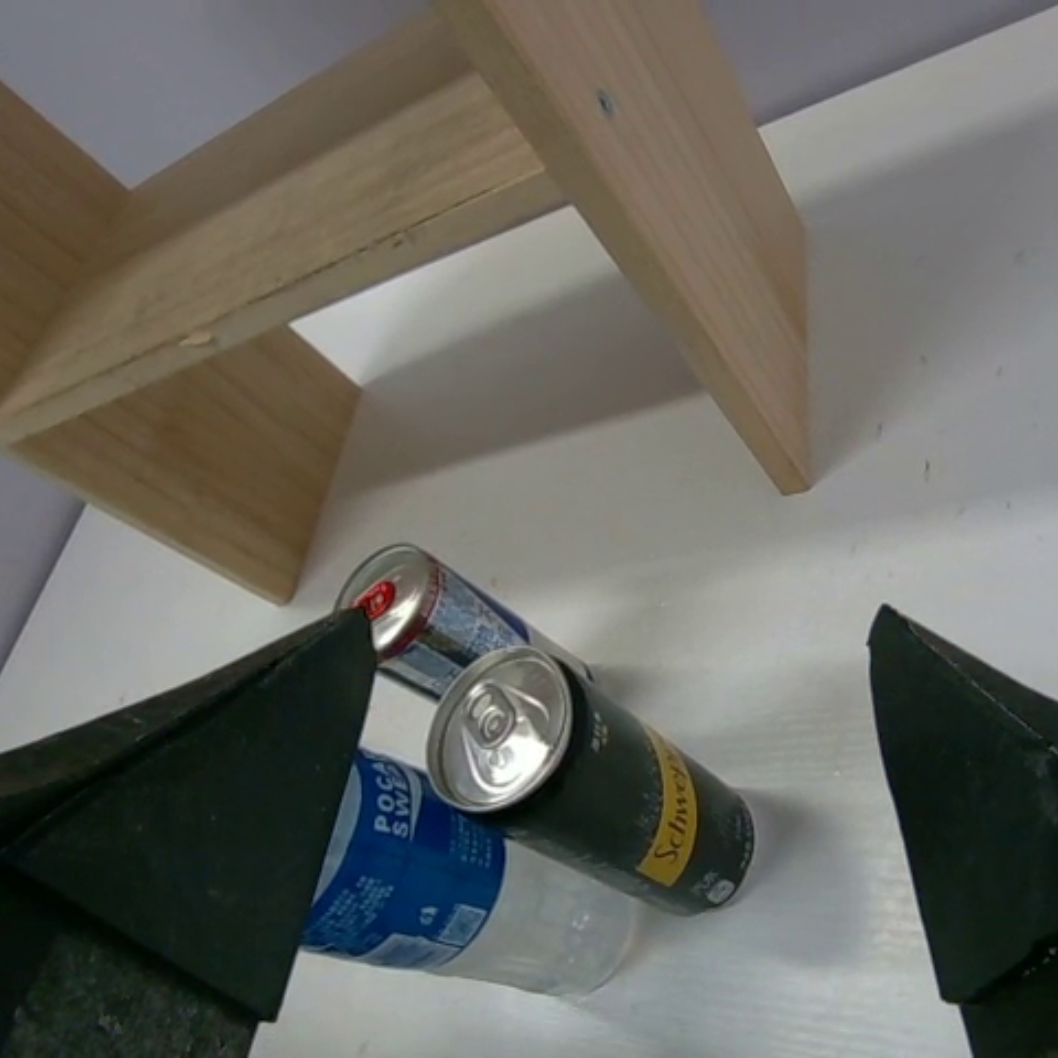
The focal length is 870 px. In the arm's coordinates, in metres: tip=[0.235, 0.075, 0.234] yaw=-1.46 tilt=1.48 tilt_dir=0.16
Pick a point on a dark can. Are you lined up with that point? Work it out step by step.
Dark can: at (530, 750)
Where the gripper would land if lowered straight down: (956, 883)
Error right in the image ~ -0.085 m
Error up in the image ~ 0.021 m
Image right, in the arm's axes = (cos(yaw), sin(yaw)) = (cos(-1.46), sin(-1.46)) = (0.111, -0.994)
Image up, in the arm's axes = (-sin(yaw), cos(yaw)) = (0.994, 0.111)
Move = error right * image right + error up * image up = -0.085 * (0.111, -0.994) + 0.021 * (0.994, 0.111) = (0.011, 0.087) m
Goal = tip + move = (0.235, 0.075) + (0.011, 0.087) = (0.246, 0.162) m
Length of the move = sqrt(0.011**2 + 0.087**2) = 0.088 m
Lined up (within 0.02 m)? 0.088 >= 0.02, so no
